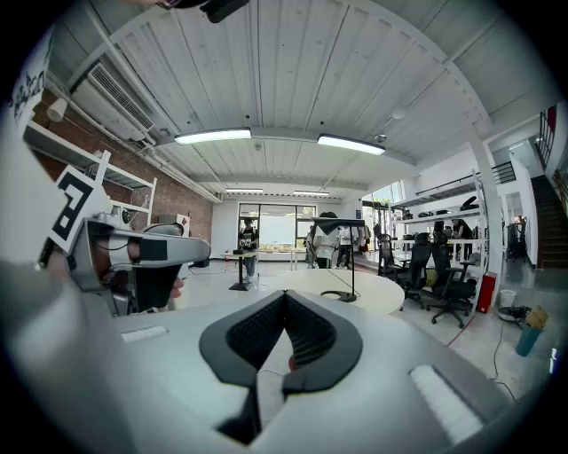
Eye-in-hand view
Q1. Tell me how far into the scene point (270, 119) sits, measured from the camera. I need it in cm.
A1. About 149.1 centimeters from the camera.

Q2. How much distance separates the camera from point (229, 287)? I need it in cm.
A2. The camera is 215.5 centimeters from point (229, 287).

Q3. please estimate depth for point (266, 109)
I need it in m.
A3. Depth: 1.331 meters.

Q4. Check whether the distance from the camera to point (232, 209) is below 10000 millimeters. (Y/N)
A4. Y

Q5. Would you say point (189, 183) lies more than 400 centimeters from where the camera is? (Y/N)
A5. N

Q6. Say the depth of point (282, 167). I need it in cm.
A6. About 279.7 centimeters.

